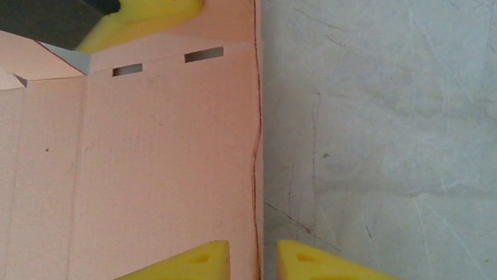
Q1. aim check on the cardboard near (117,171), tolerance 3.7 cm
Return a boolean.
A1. False

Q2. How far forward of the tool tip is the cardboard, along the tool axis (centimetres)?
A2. 6.5

